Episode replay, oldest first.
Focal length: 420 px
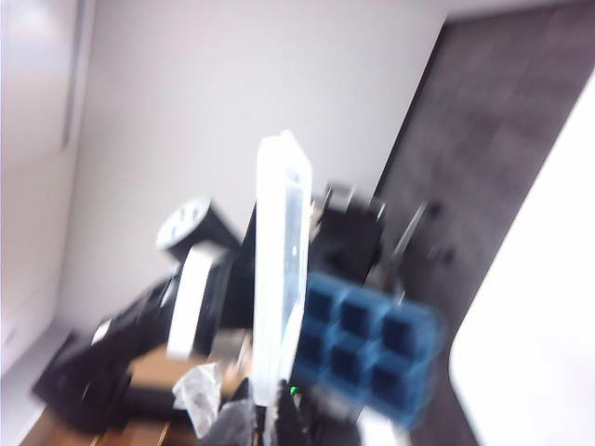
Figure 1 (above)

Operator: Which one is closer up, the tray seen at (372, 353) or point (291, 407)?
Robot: Point (291, 407).
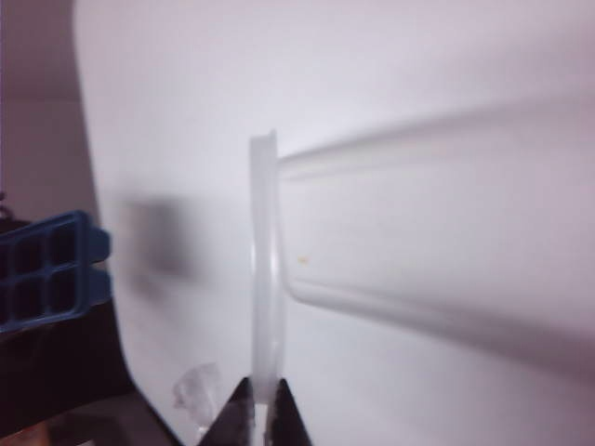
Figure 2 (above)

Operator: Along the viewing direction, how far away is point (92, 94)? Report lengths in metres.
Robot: About 0.49 meters.
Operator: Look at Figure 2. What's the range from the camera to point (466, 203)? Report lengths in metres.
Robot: About 0.13 meters.
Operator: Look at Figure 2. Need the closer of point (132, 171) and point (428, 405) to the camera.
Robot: Point (428, 405).
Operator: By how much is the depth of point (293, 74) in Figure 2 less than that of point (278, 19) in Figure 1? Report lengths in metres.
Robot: 2.39 meters.
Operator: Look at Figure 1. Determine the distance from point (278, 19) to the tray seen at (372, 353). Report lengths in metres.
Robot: About 2.67 meters.
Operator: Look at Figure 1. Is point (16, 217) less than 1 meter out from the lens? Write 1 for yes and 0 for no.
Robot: 0
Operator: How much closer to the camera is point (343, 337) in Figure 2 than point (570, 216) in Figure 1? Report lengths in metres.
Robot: 0.25 meters.
